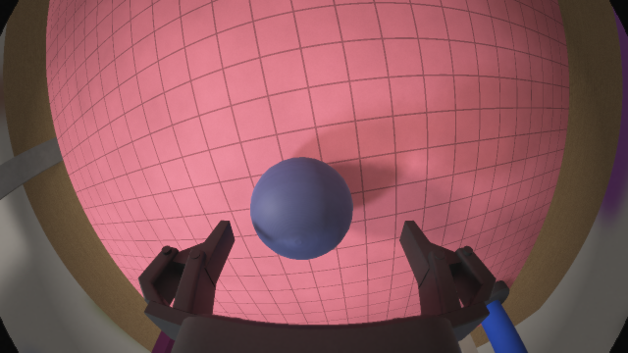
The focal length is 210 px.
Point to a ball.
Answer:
[301,208]

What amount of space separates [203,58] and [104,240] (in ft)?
0.91

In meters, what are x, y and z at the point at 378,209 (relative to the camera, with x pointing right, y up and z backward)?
(0.047, -0.024, -0.151)

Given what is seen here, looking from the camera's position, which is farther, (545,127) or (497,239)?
(497,239)

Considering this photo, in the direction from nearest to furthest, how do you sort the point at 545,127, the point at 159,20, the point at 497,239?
1. the point at 159,20
2. the point at 545,127
3. the point at 497,239

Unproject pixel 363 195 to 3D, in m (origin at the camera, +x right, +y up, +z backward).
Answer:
(0.035, -0.013, -0.147)

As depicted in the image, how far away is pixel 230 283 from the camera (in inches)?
7.46

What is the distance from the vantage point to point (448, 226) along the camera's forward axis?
160mm

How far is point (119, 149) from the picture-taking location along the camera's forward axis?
13.1 centimetres

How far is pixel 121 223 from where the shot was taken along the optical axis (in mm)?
164

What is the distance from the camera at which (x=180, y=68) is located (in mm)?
110

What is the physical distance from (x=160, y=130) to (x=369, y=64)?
0.493ft

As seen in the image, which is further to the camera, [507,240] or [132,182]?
[507,240]

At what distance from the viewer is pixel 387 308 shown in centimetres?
20.8

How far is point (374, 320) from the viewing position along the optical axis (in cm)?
21.9

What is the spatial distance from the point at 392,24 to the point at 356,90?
50 millimetres

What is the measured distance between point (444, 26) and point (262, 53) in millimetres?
119

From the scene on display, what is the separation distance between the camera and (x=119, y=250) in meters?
0.18
